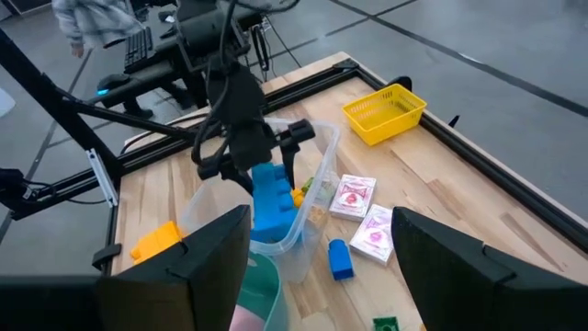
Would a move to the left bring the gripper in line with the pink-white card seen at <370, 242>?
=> No
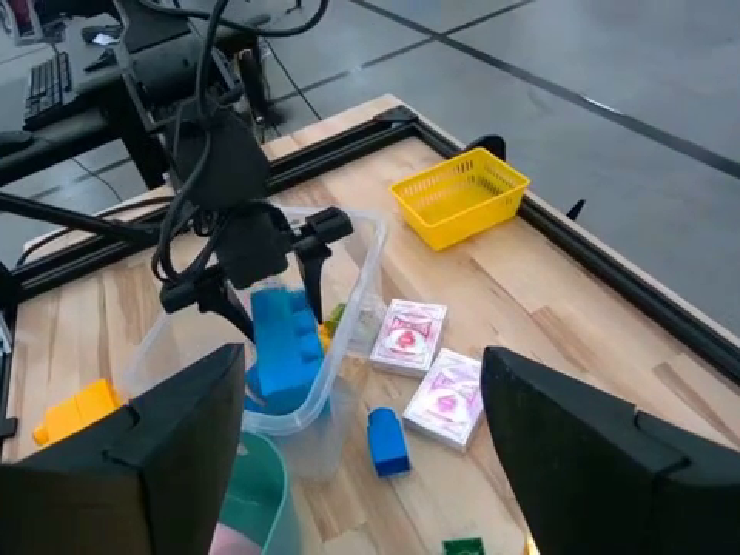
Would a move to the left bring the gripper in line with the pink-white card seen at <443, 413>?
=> No
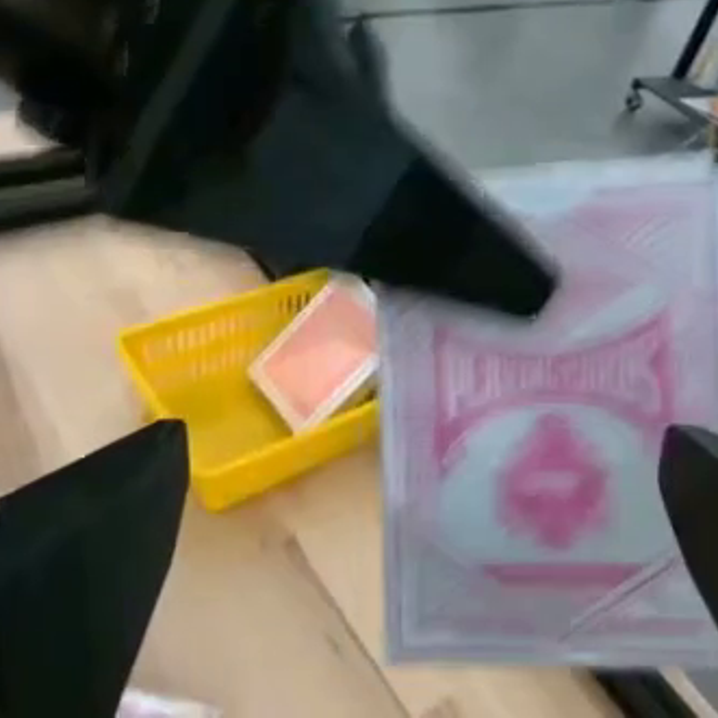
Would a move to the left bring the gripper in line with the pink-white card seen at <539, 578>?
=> No
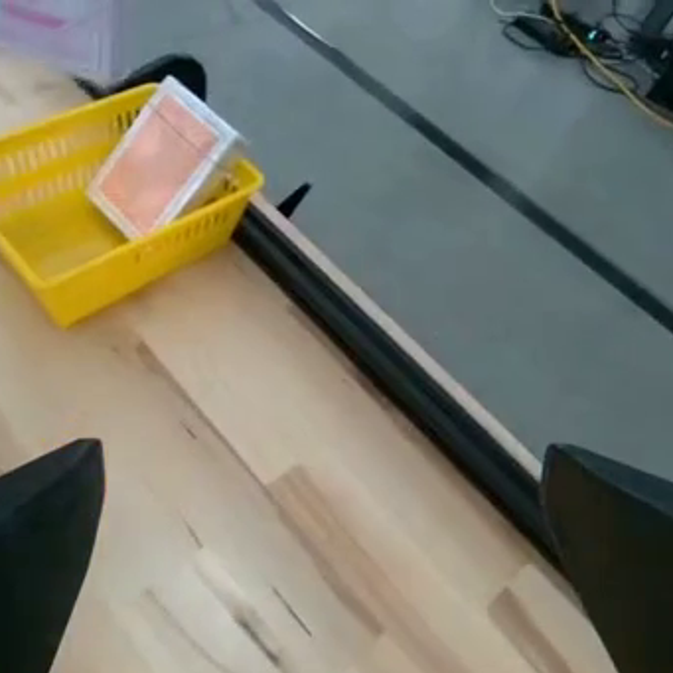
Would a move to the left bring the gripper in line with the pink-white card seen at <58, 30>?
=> Yes
